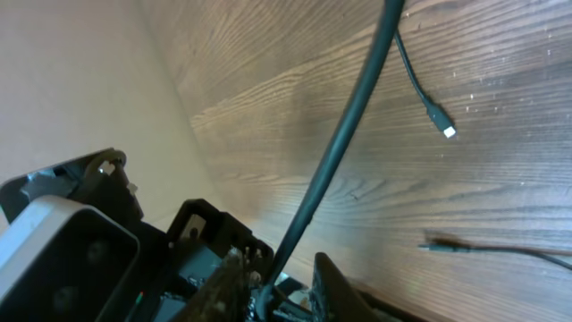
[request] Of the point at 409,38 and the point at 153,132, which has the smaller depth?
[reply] the point at 409,38
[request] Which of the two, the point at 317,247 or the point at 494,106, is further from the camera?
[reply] the point at 317,247
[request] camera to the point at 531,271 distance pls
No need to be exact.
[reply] about 25 cm
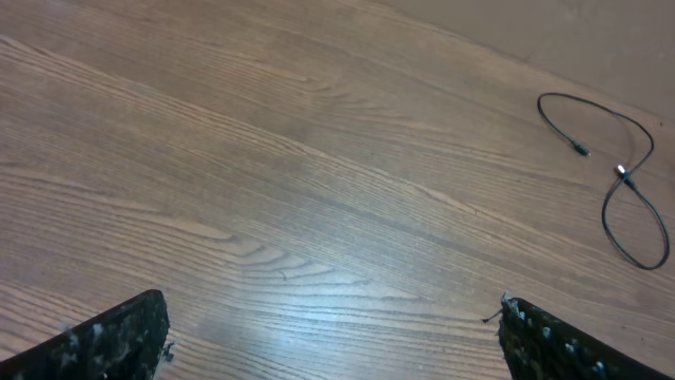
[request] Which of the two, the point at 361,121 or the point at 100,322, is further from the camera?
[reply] the point at 361,121
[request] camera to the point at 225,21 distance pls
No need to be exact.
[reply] about 57 cm
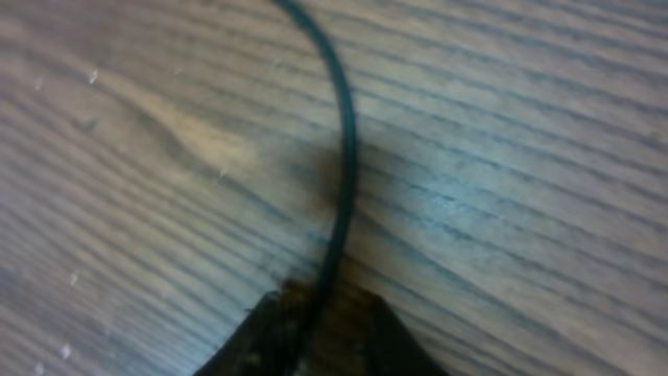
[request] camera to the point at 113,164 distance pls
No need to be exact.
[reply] about 11 cm
